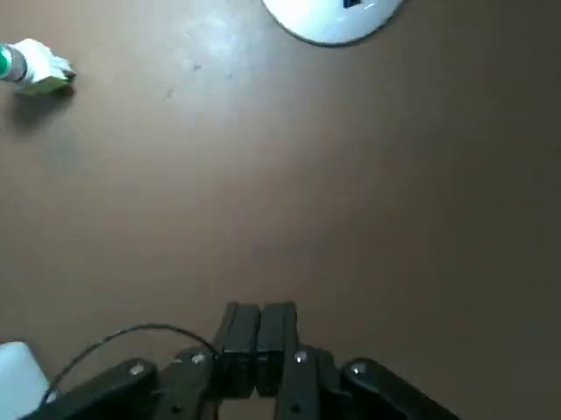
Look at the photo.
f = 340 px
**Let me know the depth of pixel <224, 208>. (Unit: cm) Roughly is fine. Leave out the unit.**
35

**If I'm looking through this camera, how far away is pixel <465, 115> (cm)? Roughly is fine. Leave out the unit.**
32

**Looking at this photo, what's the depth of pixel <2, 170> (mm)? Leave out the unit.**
337

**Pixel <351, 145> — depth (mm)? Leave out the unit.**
331

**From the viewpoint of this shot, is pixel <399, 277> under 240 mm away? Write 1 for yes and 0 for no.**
0

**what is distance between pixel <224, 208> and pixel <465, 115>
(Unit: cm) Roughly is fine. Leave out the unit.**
25

